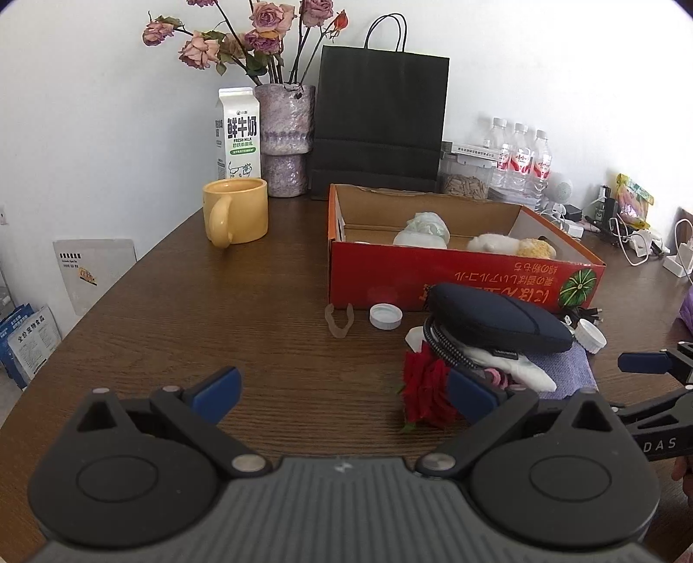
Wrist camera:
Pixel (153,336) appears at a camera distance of 25.3 cm.
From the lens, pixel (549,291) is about 30.3 cm away.
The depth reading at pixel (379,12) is 51.7 cm.
